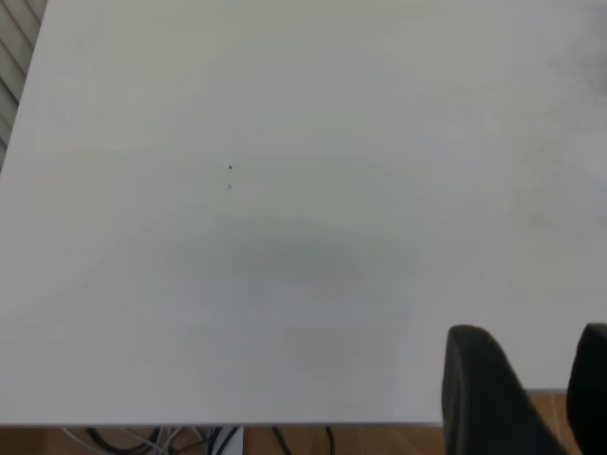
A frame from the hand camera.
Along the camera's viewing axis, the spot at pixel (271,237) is 52cm out.
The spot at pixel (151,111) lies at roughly 59cm from the camera.
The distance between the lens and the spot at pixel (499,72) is 60cm.
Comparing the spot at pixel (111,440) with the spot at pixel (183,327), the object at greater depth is the spot at pixel (111,440).
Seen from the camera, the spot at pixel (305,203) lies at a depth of 54cm.
